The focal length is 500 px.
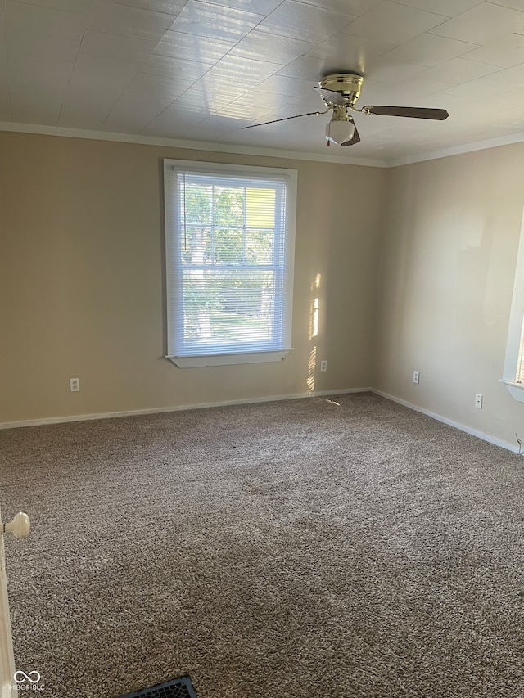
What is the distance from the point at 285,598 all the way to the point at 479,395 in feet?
8.71

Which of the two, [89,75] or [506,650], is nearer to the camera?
[506,650]

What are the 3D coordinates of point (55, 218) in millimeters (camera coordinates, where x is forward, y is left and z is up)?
(3881, 1616, 1017)

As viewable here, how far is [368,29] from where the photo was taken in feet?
6.31

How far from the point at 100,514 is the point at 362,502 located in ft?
4.98

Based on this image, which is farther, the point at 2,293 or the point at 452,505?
the point at 2,293

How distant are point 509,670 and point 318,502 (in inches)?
51.8

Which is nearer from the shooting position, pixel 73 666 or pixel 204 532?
pixel 73 666

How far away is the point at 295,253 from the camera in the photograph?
473 centimetres

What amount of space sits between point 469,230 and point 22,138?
3.54 metres

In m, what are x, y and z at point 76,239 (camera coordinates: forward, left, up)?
(3.97, 1.48, 0.88)

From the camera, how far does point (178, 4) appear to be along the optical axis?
175 cm

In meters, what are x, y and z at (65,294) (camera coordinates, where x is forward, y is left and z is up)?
(4.00, 1.58, 0.44)

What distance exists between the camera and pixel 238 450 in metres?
3.71

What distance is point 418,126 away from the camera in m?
3.46

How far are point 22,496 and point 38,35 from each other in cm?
239

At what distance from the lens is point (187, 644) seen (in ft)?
6.17

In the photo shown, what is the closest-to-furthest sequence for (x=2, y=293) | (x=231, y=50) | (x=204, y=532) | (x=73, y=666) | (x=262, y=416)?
(x=73, y=666)
(x=231, y=50)
(x=204, y=532)
(x=2, y=293)
(x=262, y=416)

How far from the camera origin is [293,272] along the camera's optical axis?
4.76 meters

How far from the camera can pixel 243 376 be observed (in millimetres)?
4758

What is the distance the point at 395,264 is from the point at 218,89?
9.07 feet

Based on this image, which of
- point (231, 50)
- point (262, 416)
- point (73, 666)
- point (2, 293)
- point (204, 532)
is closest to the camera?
point (73, 666)

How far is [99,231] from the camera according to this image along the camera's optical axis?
403 centimetres
